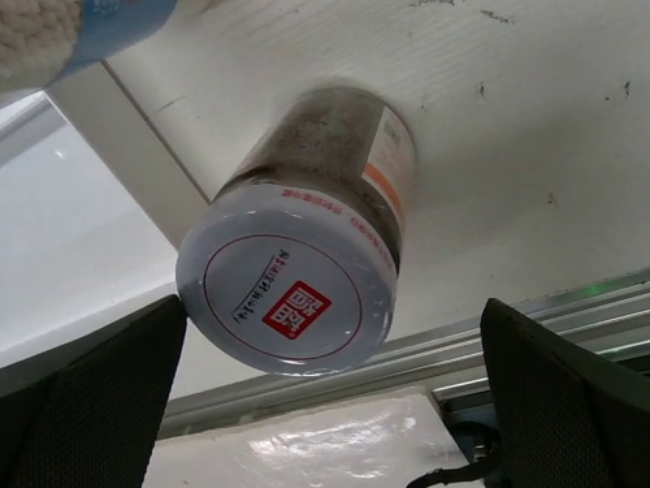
**What's the camera's distance to the point at 506,401? I need it in inches. Answer in a sentence.**
Its depth is about 4.8 in.

**Now find how far the point at 506,401 is from the point at 90,103. I need it in inches. Tell me briefly.**
About 7.1 in, straight-line.

**Which has more distance from the camera: the point at 35,141 or the point at 567,55? Answer in a sentence.**
The point at 35,141 lies farther out.

